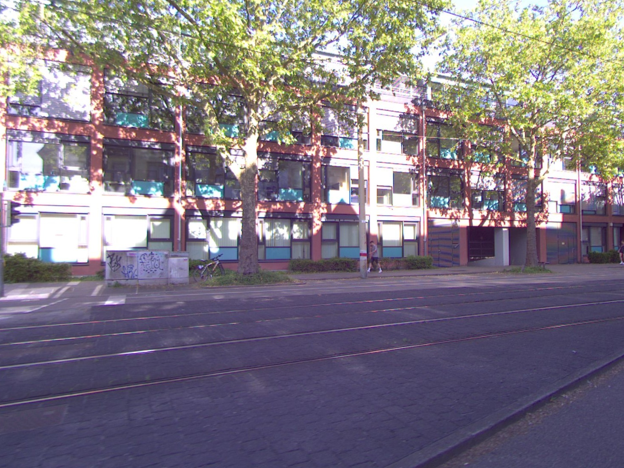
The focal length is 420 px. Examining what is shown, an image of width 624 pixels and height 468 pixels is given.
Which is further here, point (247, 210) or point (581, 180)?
point (581, 180)

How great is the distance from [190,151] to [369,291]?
1426cm

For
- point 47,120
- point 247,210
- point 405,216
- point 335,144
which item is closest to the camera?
point 247,210

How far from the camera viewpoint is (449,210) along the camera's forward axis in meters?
28.0

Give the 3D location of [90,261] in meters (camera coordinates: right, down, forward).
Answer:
(-10.33, 1.22, 20.12)

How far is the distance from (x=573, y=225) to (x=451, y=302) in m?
29.5

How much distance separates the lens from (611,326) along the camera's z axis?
6.43 meters

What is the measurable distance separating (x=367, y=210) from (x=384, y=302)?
16528 millimetres

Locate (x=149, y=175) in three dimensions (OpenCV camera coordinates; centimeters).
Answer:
(-963, -335, 2545)

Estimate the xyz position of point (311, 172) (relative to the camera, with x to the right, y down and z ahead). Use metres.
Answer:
(-0.02, -3.45, 24.32)

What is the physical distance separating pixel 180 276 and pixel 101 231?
19.8 ft

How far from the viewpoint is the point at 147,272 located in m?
17.2

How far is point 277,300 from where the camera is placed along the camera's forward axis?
33.2 feet

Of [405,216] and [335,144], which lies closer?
[335,144]

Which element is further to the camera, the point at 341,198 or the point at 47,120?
the point at 341,198

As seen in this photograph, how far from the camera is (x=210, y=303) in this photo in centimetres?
976

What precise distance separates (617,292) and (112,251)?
16808 millimetres

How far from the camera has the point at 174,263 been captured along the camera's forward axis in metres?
17.2

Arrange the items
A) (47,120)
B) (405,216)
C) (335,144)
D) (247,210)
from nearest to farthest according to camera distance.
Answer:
(247,210)
(47,120)
(335,144)
(405,216)

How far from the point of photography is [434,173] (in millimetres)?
31644

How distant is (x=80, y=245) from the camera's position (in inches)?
807

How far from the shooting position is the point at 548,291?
1095 centimetres

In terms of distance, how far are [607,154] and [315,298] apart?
924 inches
